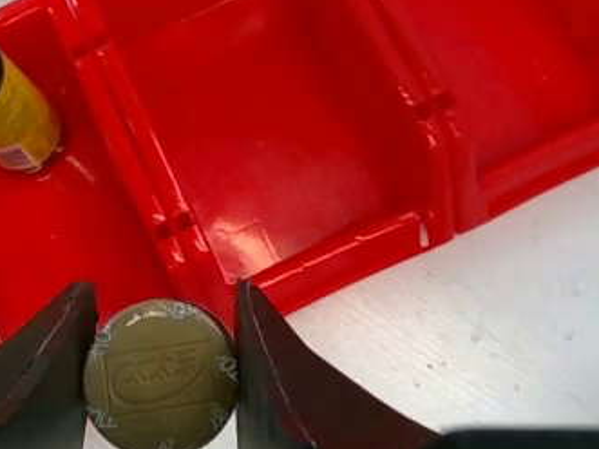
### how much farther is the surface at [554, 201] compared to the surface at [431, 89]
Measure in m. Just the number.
0.084

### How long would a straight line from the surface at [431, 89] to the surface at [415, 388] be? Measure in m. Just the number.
0.154

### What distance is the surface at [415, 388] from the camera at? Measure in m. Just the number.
0.374

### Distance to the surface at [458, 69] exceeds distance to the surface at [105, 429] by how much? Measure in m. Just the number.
0.276

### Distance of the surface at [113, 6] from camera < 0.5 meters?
Yes

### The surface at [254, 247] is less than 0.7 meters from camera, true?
Yes

